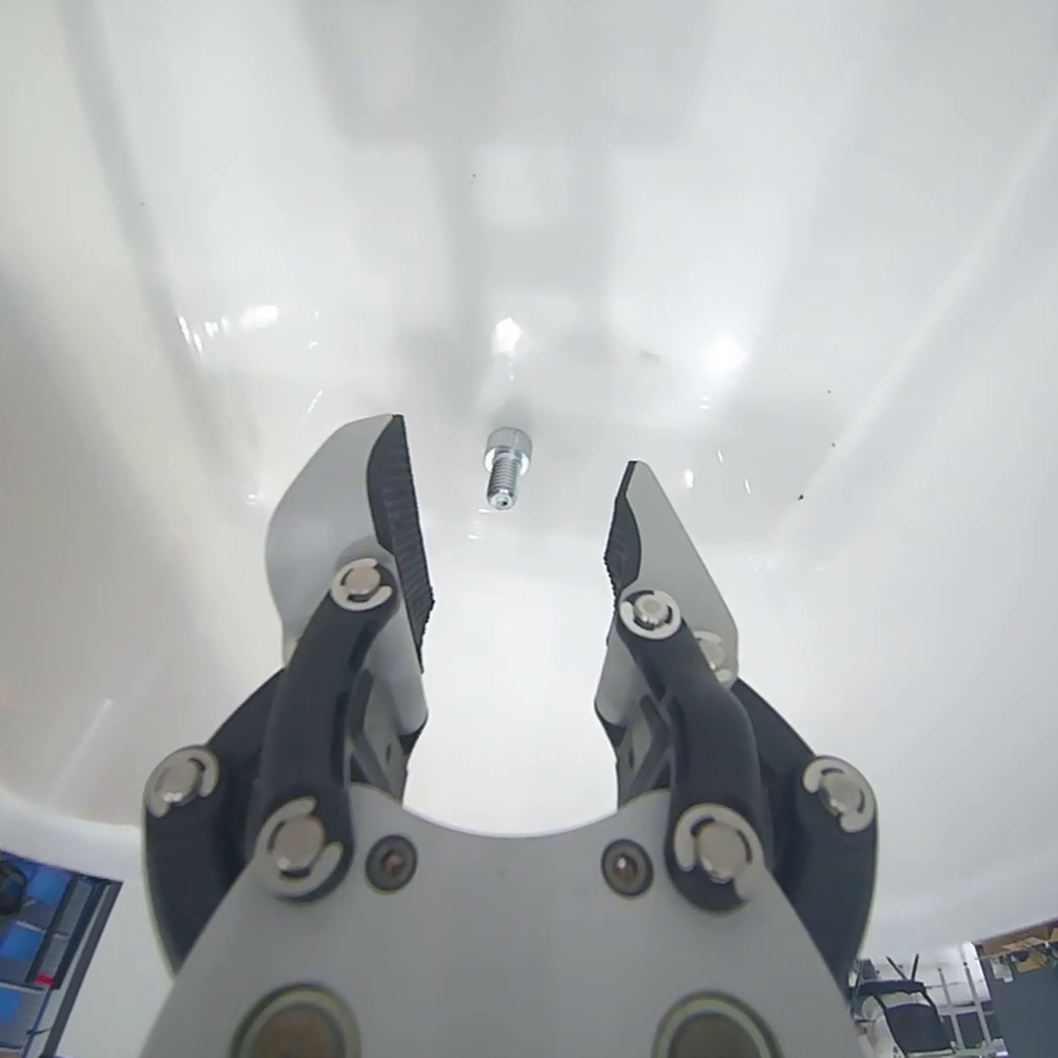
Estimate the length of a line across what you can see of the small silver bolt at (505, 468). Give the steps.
Physical span ≈ 2.3 cm
Edges: (499, 511), (512, 427)
Span in the image = √((512 - 499)² + (511 - 427)²) = 85 px
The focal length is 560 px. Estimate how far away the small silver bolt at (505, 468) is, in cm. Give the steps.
Depth = focal length × physical span / span in the image = 560 × 2.3 / 85 = 15.2 cm
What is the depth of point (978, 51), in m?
0.086
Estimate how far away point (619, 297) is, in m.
0.121
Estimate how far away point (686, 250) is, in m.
0.113
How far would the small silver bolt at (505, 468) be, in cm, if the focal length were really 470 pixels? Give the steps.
Depth = focal length × physical span / span in the image = 470 × 2.3 / 85 = 12.7 cm
